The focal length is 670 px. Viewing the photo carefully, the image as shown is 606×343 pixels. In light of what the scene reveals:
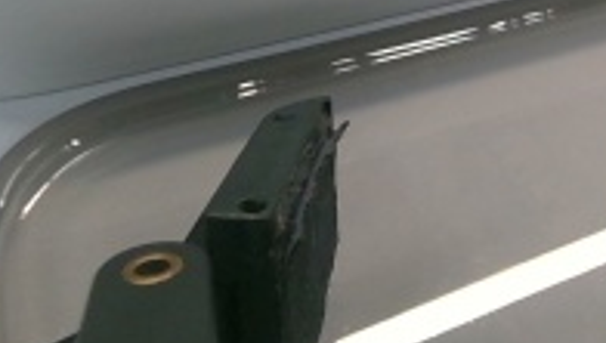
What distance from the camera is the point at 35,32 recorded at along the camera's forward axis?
0.468 feet

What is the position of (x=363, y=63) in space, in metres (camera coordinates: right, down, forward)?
(0.015, -0.027, 0.165)

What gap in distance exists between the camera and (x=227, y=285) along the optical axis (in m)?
0.074

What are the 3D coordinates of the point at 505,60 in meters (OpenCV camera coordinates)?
(0.052, -0.029, 0.167)

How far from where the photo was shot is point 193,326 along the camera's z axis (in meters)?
0.061

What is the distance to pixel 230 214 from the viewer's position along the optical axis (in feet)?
0.240

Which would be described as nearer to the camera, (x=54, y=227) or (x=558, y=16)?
(x=54, y=227)

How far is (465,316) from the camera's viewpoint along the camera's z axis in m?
0.133

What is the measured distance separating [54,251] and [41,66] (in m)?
0.040

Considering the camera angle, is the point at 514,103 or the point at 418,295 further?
the point at 514,103

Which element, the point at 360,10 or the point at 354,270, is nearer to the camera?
the point at 354,270

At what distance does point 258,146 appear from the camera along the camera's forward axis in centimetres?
8.7

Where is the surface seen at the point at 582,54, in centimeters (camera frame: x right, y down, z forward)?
(7.4, -3.1, 16.8)

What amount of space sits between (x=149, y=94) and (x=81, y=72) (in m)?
0.015

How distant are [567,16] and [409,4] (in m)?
0.047

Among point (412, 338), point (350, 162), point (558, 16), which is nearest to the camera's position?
point (412, 338)

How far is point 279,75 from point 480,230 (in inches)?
2.34

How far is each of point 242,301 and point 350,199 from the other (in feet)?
0.248

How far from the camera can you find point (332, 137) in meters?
0.096

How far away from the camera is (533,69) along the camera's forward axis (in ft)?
0.542

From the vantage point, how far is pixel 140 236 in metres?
0.144

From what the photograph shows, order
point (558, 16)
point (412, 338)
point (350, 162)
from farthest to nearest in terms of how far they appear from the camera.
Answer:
1. point (558, 16)
2. point (350, 162)
3. point (412, 338)

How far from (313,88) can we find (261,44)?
17 mm
